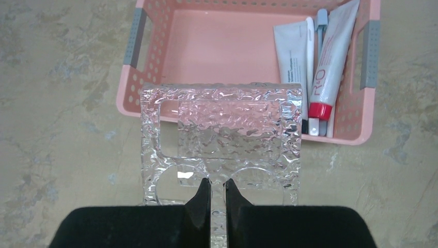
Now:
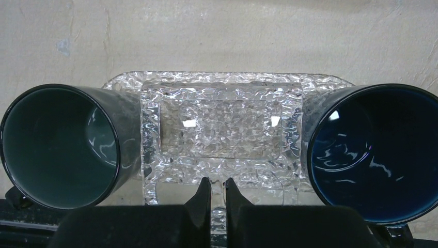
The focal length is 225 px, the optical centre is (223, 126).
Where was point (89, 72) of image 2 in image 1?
[126, 196]
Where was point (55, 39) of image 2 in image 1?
[107, 172]
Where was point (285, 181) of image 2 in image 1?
moved
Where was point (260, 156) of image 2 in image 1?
moved
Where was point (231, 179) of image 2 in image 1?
moved
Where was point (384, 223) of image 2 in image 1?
on the gripper
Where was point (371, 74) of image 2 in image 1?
hidden
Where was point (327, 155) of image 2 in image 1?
out of view
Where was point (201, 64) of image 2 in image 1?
hidden
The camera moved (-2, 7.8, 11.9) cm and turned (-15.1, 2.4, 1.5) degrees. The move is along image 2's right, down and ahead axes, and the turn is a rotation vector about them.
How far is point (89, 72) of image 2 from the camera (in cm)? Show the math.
Match in image 1: (126, 196)
Lens distortion: small
With the camera's turn undone = (126, 196) rotated by (15.1, -2.4, -1.5) degrees = (120, 138)
Disparity in y = 138 - 72 = 66 px
Pixels from centre = 138 - 126 = 12 px
Depth = (focal length × move down - pixels from centre × move ahead) / disparity = (225 × 7.8 - 12 × 11.9) / 66 = (1755 - 142.8) / 66 = 1612.2 / 66 = 24.4 cm
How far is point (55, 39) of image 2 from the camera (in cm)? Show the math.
Match in image 1: (107, 172)
Lens distortion: small
With the camera's turn undone = (107, 172) rotated by (15.1, -2.4, -1.5) degrees = (98, 116)
Disparity in y = 116 - 39 = 77 px
Pixels from centre = 116 - 126 = -10 px
Depth = (focal length × move down - pixels from centre × move ahead) / disparity = (225 × 7.8 - (-10) × 11.9) / 77 = (1755 - (-119)) / 77 = 1874 / 77 = 24.3 cm
